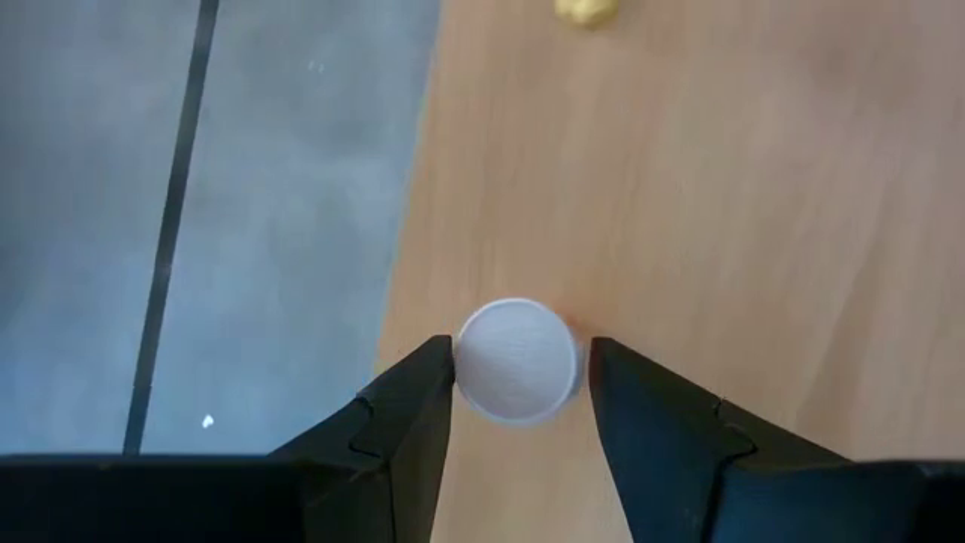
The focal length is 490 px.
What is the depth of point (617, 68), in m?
0.15
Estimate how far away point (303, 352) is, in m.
1.17
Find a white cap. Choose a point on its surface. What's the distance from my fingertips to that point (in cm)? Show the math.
Where the fingertips would meet: pixel (531, 361), depth ≈ 11.0 cm
White cap: pixel (514, 358), depth ≈ 9.8 cm
Forward = object depth − fingertip depth = 9.8 − 11.0 = -1.2 cm
Right of the fingertips ≈ -0.4 cm
Down from the fingertips ≈ -0.3 cm
Total distance = √(forward² + right² + down²) = √((-1.2)² + (-0.4)² + (-0.3)²) = 1.3 cm
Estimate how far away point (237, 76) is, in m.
1.24
